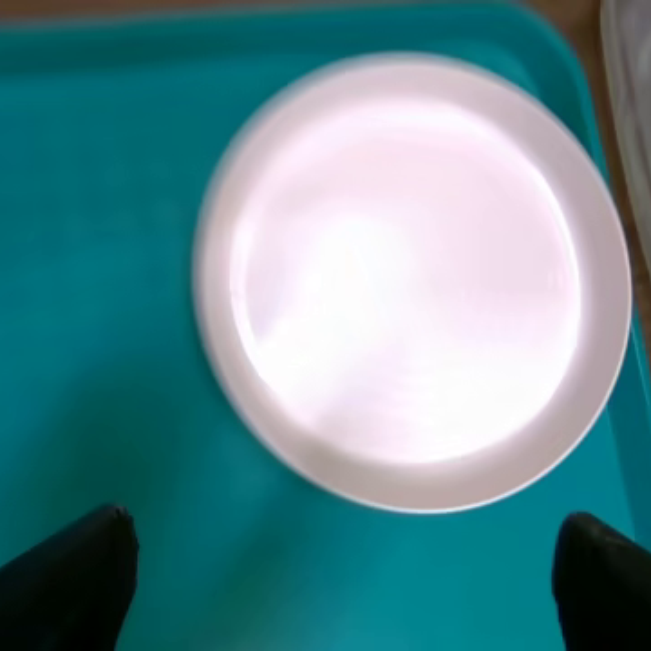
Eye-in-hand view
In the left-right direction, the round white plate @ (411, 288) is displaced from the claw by 2.8 cm right.
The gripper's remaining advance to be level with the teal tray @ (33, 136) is 17.0 cm.
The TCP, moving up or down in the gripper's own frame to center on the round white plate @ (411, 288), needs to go 2.5 cm down.
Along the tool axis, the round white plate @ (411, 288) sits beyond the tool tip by 16.5 cm.
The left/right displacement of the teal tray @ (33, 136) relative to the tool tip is 12.4 cm left.
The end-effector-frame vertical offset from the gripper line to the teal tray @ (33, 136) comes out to 3.8 cm up.
